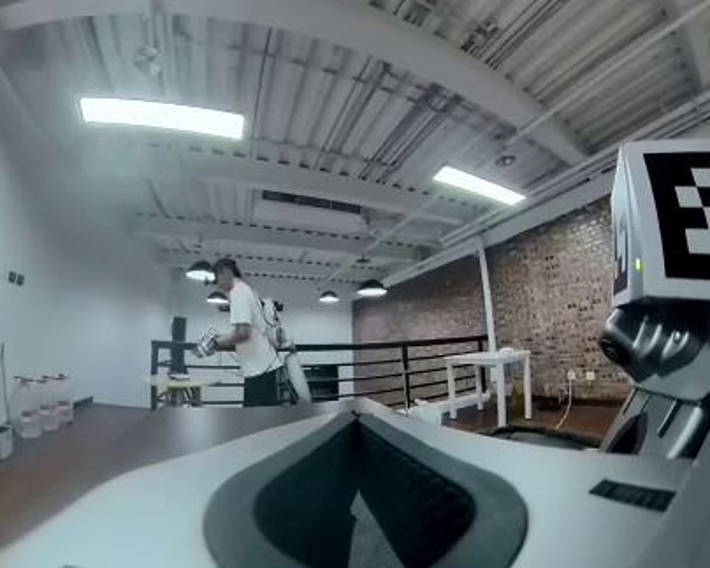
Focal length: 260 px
How much further from the lens than pixel (320, 102) is pixel (368, 174)? In cm, please.
116 cm
how about pixel (470, 361), is it farther than 100 cm from the camera
yes
Checking: how far is pixel (208, 132) from my camera right now? In cm, please.
157 cm
